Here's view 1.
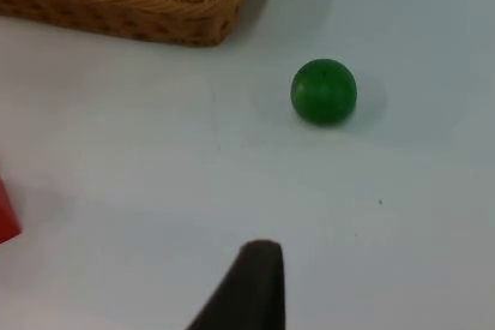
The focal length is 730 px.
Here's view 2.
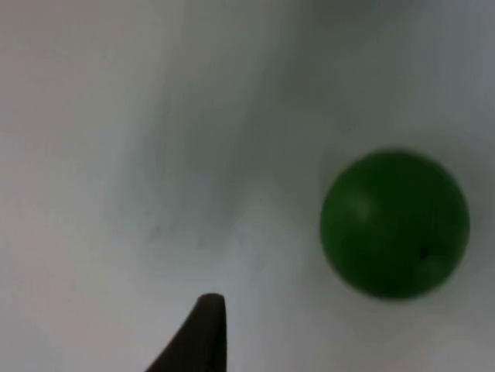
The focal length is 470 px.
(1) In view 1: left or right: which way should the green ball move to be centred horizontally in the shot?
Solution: Left.
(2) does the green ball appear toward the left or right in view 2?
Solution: Right.
